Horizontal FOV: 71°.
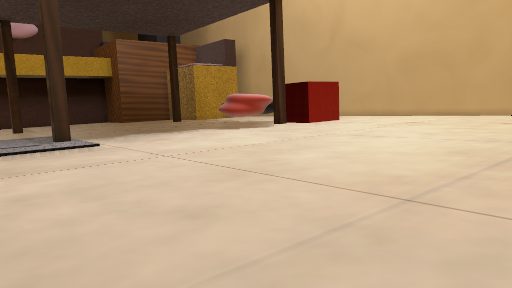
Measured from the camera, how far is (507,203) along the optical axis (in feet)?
1.23

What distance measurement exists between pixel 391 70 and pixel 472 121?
0.83 metres

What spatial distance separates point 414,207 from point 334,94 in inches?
68.23

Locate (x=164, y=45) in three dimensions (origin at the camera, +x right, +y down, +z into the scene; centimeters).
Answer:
(-85.5, -92.1, 338.5)

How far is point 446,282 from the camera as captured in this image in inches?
8.74

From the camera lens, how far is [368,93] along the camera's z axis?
2.40 m

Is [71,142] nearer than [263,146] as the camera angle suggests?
No

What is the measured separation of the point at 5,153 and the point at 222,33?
9.352ft

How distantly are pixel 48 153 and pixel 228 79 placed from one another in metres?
2.34

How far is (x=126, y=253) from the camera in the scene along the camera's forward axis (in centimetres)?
28.9

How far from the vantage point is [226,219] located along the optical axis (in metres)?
0.36

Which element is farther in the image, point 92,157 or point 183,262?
point 92,157

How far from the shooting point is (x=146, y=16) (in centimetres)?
221.5

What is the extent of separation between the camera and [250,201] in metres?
0.43

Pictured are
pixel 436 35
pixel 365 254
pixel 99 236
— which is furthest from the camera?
pixel 436 35

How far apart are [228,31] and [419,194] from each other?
10.926 feet

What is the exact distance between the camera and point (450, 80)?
2003 millimetres

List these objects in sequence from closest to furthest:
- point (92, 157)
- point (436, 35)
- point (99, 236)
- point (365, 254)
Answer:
point (365, 254)
point (99, 236)
point (92, 157)
point (436, 35)

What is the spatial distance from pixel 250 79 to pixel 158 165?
268.8 centimetres

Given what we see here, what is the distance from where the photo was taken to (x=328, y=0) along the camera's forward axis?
2.58 m

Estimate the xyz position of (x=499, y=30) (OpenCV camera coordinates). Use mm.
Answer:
(1211, -565, 1802)

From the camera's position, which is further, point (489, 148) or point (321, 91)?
point (321, 91)

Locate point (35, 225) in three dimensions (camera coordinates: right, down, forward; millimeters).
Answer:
(-227, 84, 372)
